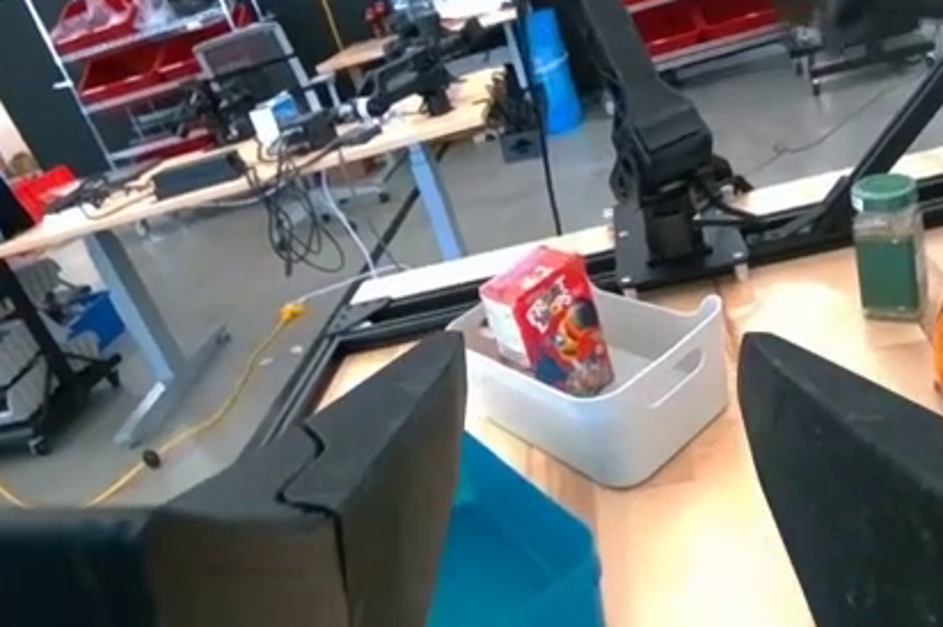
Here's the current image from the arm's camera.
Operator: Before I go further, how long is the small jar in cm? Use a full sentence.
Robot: In the real world, the longest dimension of the small jar is about 11.3 cm.
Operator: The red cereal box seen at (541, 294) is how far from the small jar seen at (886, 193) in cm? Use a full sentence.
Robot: In the real scene, the small jar seen at (886, 193) and the red cereal box seen at (541, 294) are separated by 26.2 cm, point to point.
